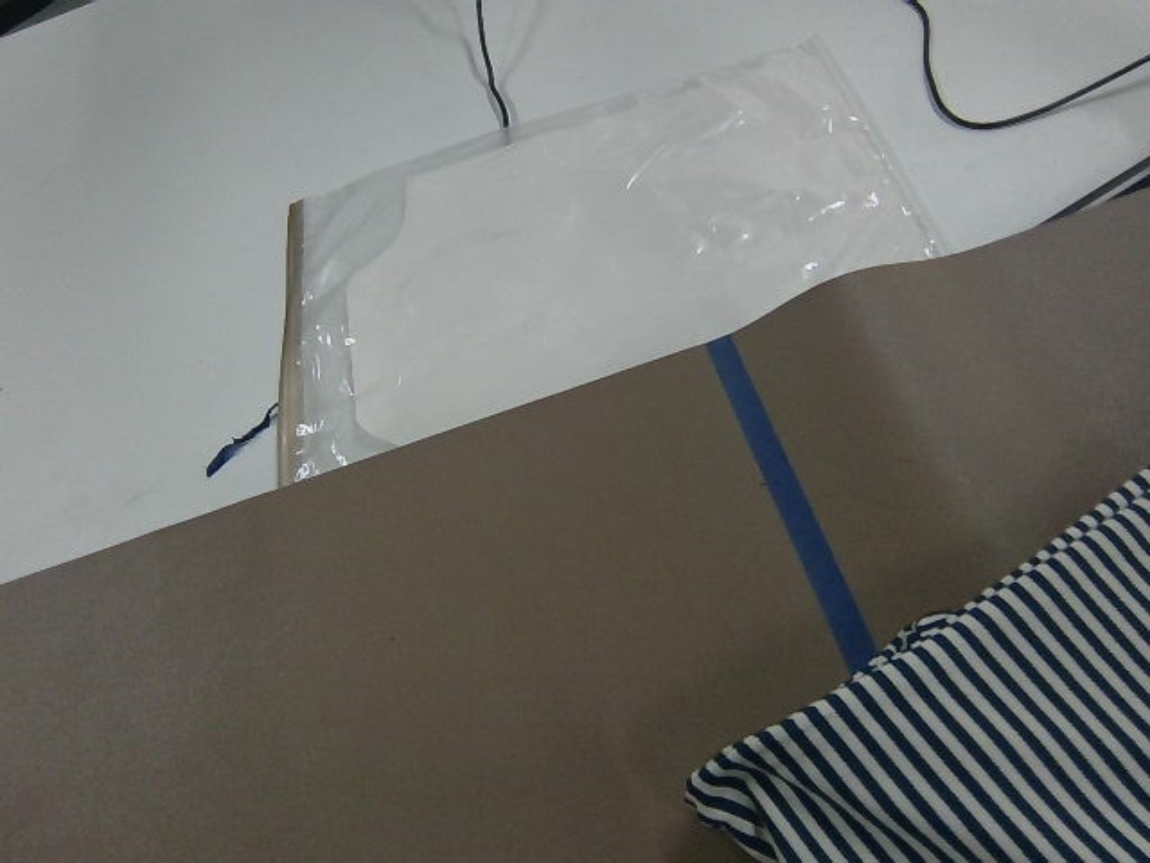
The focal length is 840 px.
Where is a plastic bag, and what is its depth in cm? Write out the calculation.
Location: (493, 274)
Edges: (284, 344), (878, 142)
Apparent size = √((878 − 284)² + (344 − 142)²) = 627 px
Actual size ≈ 37.9 cm
Depth = focal length × actual size ÷ apparent size = 840 × 37.9 ÷ 627 = 50.8 cm
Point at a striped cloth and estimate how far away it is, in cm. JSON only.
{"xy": [989, 738], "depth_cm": 21.2}
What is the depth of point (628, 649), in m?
0.268
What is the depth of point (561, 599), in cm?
28.2
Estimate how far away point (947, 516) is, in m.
0.265
